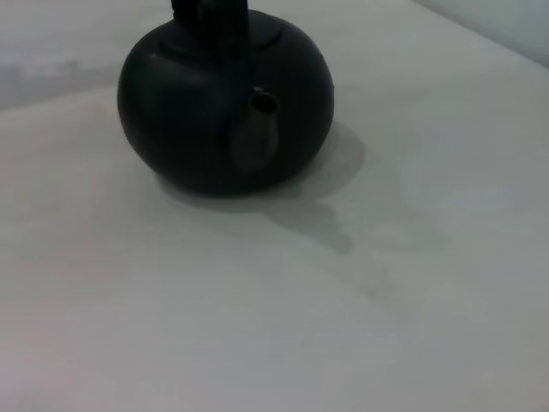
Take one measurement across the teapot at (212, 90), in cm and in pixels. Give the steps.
Actual span ~ 11.9 cm
Edges: (138, 41), (312, 157)
Span in pixels = sqrt((312 - 138)**2 + (157 - 41)**2) = 209 px
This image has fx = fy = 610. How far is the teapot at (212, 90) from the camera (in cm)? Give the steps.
Distance = focal length * actual span / span in pixels = 610 * 11.9 / 209 = 34.7 cm
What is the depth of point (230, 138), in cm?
32.0
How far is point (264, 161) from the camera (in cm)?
32.9
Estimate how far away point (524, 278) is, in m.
0.309
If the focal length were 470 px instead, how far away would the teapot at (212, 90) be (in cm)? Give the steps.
Distance = focal length * actual span / span in pixels = 470 * 11.9 / 209 = 26.8 cm
